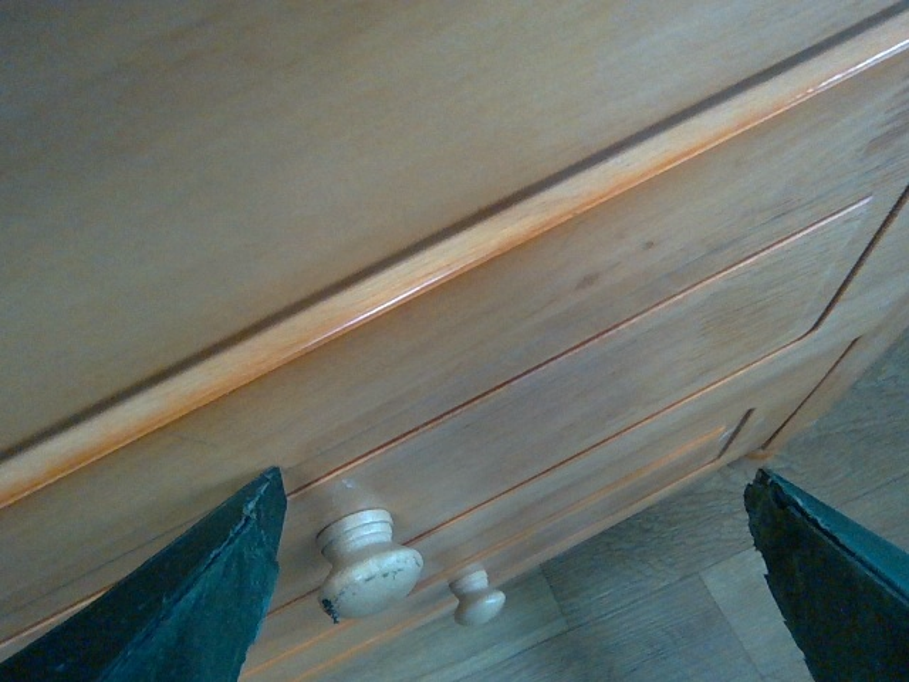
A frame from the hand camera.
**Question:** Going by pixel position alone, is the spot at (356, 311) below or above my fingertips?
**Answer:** Above

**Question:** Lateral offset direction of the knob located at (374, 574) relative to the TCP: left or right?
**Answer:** Left

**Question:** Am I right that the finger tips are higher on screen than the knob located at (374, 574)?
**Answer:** Yes

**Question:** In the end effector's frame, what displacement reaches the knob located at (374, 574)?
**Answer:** Left: 1.0 inches / down: 1.4 inches / forward: 0.3 inches

